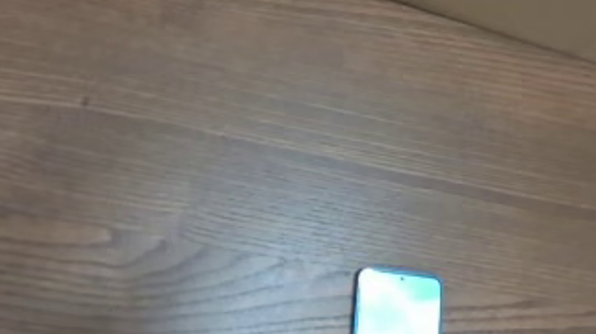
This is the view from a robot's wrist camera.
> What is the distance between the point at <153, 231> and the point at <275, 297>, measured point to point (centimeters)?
10.6 centimeters.
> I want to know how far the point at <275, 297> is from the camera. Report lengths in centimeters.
47.2 centimeters.
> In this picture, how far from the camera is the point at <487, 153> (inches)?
21.8 inches.
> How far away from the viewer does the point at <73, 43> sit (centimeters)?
48.0 centimeters.
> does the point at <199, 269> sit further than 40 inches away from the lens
No.
